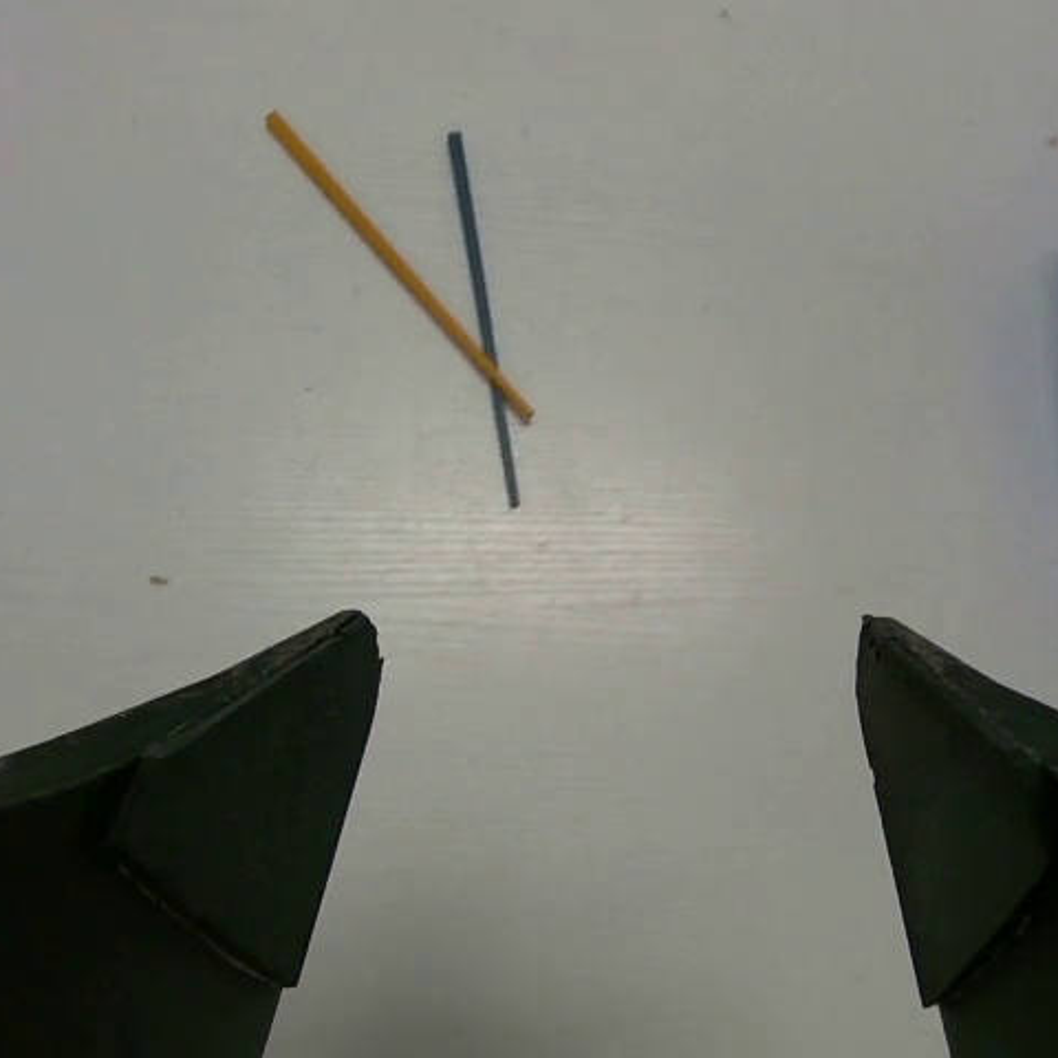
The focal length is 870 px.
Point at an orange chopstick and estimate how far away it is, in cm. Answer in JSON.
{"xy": [305, 159], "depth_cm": 40.0}
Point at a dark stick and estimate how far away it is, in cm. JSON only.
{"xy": [452, 142], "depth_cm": 41.9}
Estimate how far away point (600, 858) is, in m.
0.367
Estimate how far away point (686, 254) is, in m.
0.436
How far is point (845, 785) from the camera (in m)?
0.396
